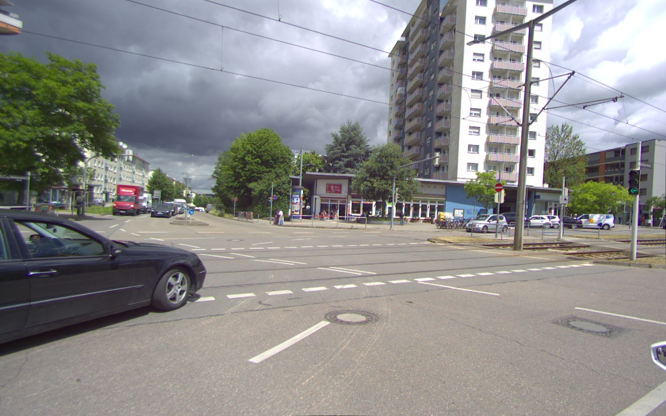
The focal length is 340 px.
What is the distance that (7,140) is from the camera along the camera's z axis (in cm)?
2031

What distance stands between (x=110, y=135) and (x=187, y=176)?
8514 millimetres

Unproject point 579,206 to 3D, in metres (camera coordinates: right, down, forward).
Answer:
(32.74, -0.52, 45.90)

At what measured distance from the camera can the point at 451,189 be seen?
49.8 meters

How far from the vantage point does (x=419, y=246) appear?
14.4m

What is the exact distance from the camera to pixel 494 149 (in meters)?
54.7

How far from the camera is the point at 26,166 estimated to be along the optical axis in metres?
23.4

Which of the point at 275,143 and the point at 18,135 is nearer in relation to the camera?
the point at 18,135

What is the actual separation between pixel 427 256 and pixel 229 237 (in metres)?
8.75

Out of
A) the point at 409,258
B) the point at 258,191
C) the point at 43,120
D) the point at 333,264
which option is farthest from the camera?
the point at 258,191

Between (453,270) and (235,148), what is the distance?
5815 centimetres

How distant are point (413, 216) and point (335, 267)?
4076 cm

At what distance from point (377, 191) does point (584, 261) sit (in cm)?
3141

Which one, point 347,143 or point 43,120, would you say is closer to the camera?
point 43,120

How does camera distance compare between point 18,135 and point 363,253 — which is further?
point 18,135

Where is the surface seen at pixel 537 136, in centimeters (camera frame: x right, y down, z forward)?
(3236, -1144, 5479)

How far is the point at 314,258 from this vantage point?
10.1 m

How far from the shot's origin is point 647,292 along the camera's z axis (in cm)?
705

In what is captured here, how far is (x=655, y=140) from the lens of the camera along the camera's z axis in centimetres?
6793

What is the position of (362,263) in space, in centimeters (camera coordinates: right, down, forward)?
(75, 142, 945)

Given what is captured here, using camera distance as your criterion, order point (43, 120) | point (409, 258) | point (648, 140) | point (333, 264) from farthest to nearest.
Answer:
1. point (648, 140)
2. point (43, 120)
3. point (409, 258)
4. point (333, 264)

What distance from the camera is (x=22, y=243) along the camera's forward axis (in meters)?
4.17

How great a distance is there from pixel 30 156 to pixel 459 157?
5029 cm
